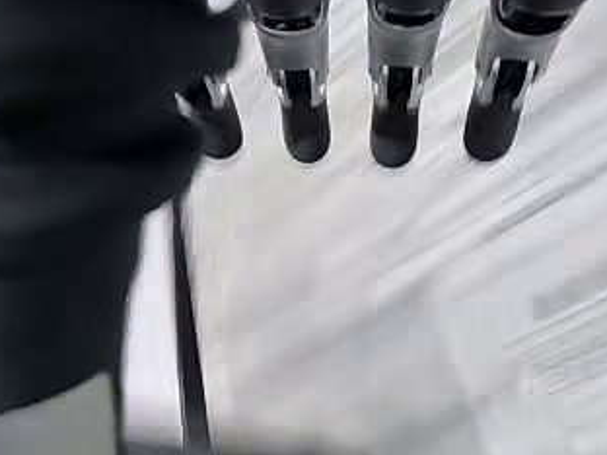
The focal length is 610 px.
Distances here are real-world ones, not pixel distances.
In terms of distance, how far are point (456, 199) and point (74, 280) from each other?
841 mm

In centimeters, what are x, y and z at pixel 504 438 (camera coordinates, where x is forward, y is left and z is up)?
(68.1, -23.5, -24.6)

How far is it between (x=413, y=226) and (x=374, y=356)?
0.666 ft

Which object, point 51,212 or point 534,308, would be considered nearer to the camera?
point 51,212

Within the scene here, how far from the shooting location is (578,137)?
2.573ft

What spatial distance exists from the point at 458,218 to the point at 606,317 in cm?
25.7

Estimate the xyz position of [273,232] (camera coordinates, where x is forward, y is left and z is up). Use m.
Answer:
(1.121, 0.054, -0.010)

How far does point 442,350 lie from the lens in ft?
2.59

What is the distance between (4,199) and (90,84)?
14 mm

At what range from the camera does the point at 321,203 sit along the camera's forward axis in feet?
3.50

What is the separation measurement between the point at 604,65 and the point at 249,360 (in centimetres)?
68.6

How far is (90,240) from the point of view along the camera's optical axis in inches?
2.86

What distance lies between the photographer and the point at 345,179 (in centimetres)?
105.1

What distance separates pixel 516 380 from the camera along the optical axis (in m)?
0.70

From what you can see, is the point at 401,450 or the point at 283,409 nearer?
the point at 401,450

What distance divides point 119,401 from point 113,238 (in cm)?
2.7

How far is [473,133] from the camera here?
16.9 centimetres

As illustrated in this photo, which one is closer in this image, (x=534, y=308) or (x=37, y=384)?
(x=37, y=384)

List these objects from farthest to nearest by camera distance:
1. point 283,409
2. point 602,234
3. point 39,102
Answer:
point 283,409, point 602,234, point 39,102

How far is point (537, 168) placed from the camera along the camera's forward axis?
0.80 metres

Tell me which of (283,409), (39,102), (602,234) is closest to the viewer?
(39,102)

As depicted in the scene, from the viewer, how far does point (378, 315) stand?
0.89m

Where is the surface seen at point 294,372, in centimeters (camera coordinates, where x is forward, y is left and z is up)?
(95.0, 1.4, -22.9)
